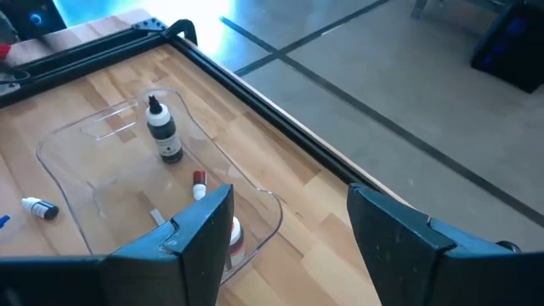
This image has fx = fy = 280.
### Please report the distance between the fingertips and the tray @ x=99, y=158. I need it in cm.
roughly 41.1cm

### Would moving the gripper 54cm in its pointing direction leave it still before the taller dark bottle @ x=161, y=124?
No

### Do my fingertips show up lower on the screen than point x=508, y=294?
No.

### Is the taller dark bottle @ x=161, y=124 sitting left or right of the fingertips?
Hmm, left.

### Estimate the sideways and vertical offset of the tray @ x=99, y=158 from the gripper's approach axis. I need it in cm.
Go 27.3cm left and 9.9cm down.

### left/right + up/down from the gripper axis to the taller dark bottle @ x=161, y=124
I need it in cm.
It's 15.3cm left and 3.7cm down.

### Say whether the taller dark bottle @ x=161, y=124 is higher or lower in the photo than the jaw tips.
In the photo, the taller dark bottle @ x=161, y=124 appears higher than the jaw tips.

